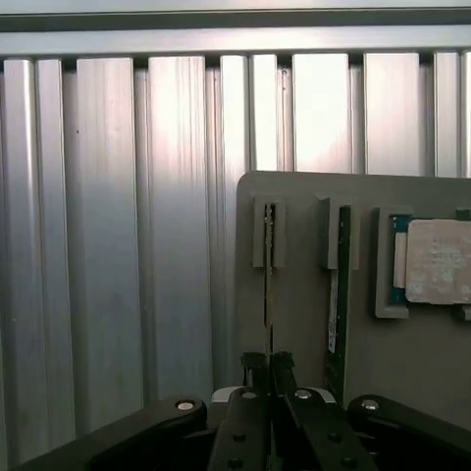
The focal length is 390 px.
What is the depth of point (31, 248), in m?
0.21
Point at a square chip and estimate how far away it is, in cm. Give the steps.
Pixel: (443, 260)
Endpoints: (445, 219), (445, 304)
Size in the image = 304 - 219 = 85 px
True size ~ 4.4 cm
Depth = focal length * true size / size in the image = 390 * 4.4 / 85 = 20.2 cm
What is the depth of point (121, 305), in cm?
21.5
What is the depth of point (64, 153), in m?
0.21
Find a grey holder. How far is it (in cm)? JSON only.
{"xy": [426, 373], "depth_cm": 21.0}
